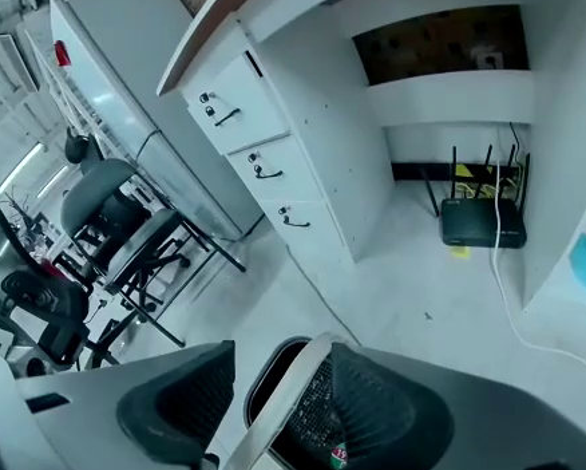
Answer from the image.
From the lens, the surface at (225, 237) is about 111 cm away.
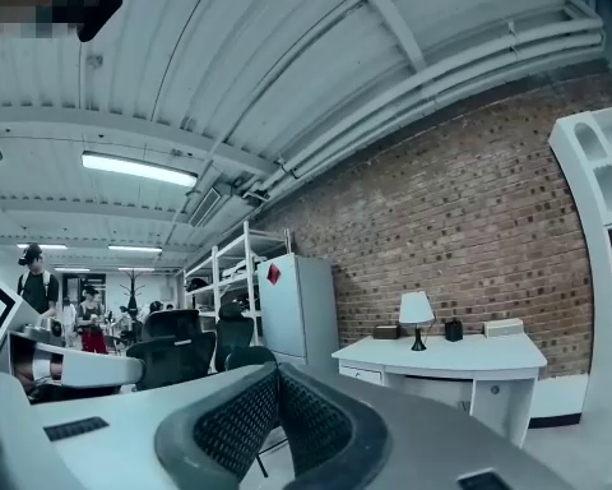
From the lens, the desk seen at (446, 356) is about 86 cm away.
